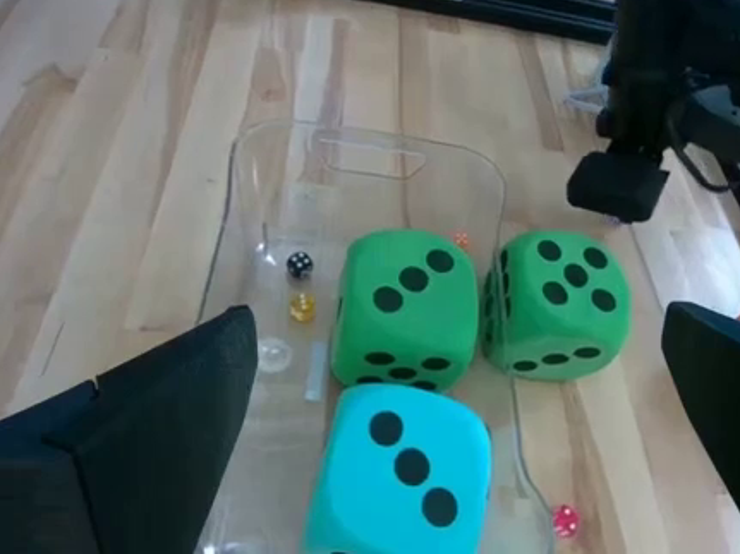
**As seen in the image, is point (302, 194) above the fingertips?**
yes

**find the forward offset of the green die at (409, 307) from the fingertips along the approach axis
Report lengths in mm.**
183 millimetres

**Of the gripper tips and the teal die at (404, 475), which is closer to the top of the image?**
the gripper tips

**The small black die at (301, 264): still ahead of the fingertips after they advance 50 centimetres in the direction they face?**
no

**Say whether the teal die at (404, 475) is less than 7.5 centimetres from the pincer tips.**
no

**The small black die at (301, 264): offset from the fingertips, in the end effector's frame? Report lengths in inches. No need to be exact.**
left: 4 inches / down: 4 inches / forward: 10 inches

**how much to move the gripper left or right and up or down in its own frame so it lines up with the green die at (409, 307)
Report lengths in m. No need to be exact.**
left: 0.02 metres / down: 0.09 metres

